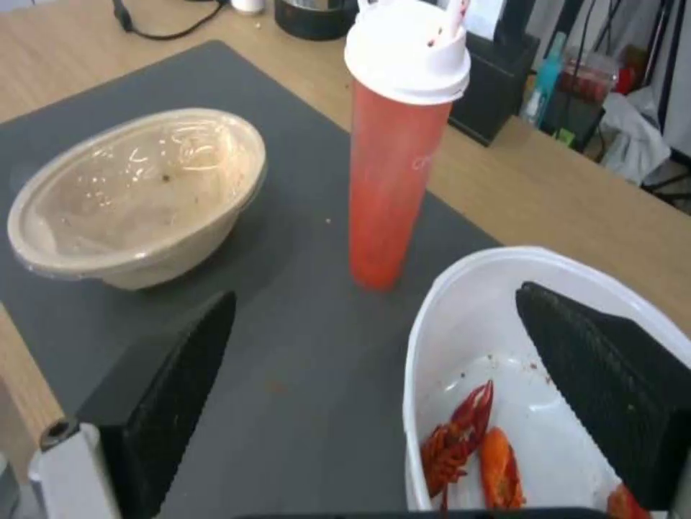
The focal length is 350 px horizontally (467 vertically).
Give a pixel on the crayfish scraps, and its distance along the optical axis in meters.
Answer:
(461,439), 0.272 meters

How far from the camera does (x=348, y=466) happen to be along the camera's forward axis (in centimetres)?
27.2

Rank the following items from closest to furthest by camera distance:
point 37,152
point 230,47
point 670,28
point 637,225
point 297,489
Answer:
point 297,489 < point 37,152 < point 637,225 < point 230,47 < point 670,28

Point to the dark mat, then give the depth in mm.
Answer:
[288, 404], 293 mm

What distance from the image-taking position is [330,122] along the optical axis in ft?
1.700

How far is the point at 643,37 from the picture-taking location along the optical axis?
2.016 meters

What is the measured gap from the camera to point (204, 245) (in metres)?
0.325

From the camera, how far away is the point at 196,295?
33.7 centimetres

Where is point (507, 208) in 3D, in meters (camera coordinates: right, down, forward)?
(0.215, -0.052, 0.466)

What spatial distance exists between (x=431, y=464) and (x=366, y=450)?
52mm

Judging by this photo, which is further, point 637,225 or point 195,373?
point 637,225

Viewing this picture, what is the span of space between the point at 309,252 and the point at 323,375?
0.368 ft

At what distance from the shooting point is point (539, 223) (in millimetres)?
456

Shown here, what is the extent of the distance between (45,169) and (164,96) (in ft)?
0.751

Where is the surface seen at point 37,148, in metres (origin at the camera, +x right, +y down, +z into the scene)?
(-0.375, -0.101, 0.418)

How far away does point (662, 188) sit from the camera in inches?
70.76

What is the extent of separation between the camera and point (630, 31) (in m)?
2.038

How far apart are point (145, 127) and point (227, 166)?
0.088m

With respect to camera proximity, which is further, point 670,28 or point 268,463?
point 670,28
